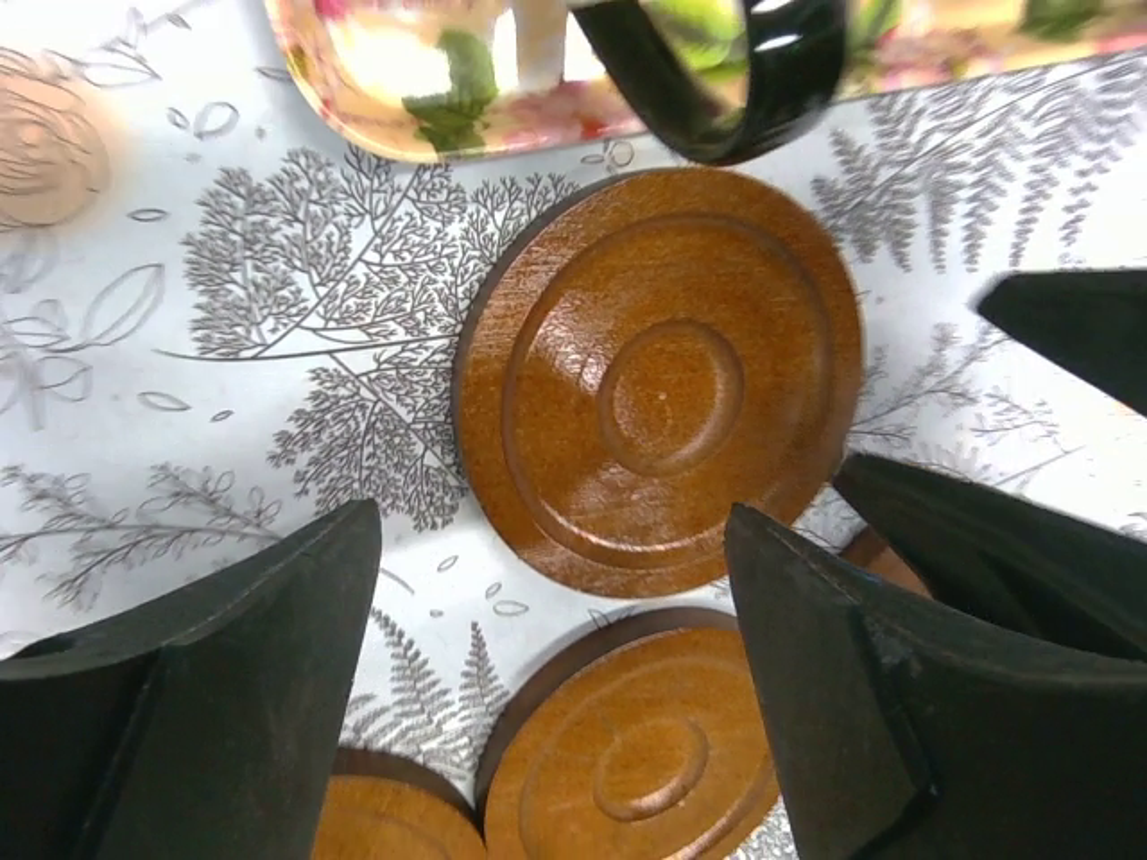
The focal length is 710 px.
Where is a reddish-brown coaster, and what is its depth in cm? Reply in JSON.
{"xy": [658, 359], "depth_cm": 17.5}
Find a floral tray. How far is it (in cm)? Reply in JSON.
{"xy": [416, 79], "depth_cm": 13.8}
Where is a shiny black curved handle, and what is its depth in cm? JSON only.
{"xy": [798, 36], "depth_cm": 8.2}
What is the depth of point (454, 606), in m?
0.185
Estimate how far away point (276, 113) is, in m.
0.135
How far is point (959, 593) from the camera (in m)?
0.138
